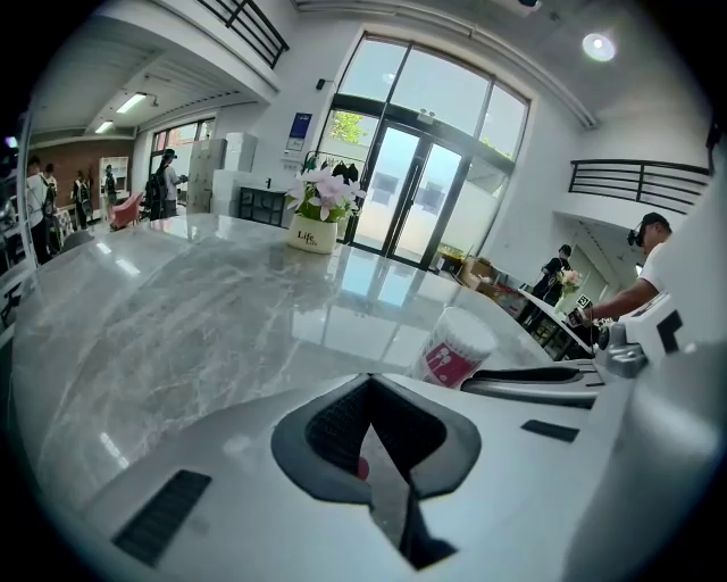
### In this image, which is closer: the container located at (454, 347) or the spot at pixel (243, 267)?
container located at (454, 347)

### whether the spot at pixel (232, 276) is farther from the viewer than the spot at pixel (377, 274)
Return a boolean.
False

### I'd like the distance from the camera to the spot at pixel (423, 151). Answer in cm. Digits only.
237

